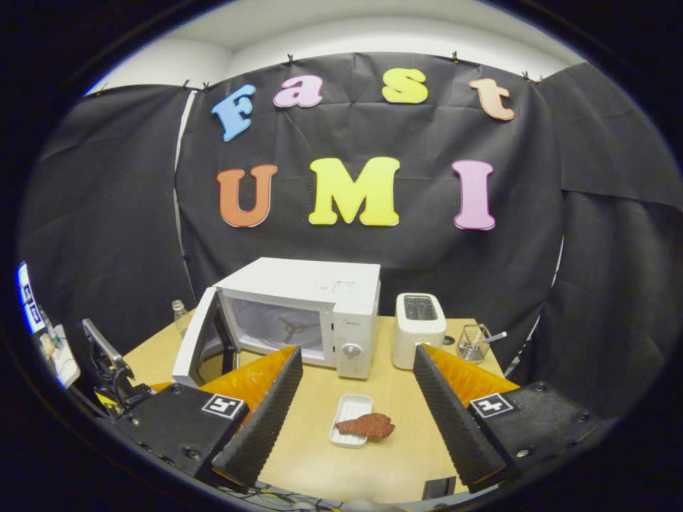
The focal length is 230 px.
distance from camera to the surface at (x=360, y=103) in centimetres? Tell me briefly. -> 76 cm.
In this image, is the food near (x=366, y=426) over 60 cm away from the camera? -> no
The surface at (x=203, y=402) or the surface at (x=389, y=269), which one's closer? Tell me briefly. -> Should be the surface at (x=203, y=402).
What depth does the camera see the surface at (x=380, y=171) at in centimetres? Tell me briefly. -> The depth is 83 cm.
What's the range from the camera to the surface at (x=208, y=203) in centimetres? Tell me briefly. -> It's 95 cm away.
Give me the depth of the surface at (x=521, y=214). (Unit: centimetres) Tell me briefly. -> The camera is 69 cm from the surface at (x=521, y=214).
